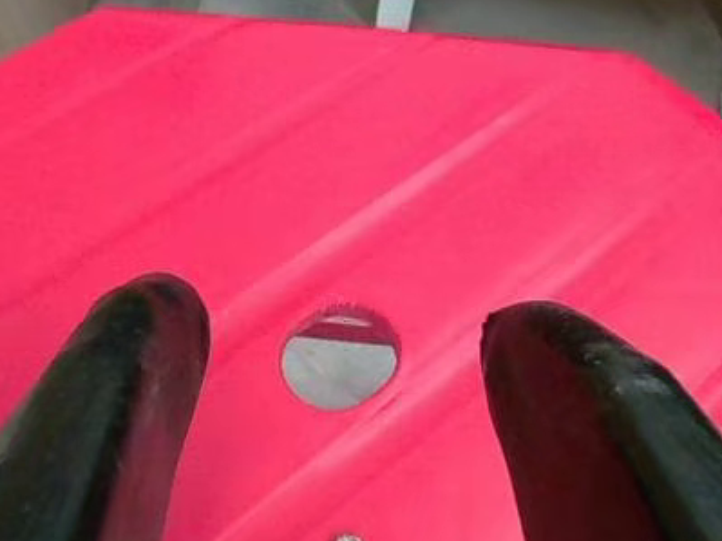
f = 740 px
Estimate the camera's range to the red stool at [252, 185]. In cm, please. roughly 21.9 cm
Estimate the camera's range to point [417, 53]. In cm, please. roughly 25.4 cm
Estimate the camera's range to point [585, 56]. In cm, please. roughly 26.3 cm
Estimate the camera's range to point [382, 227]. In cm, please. roughly 21.7 cm
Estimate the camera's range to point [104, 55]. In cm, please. roughly 24.2 cm
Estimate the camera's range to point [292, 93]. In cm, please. roughly 23.9 cm
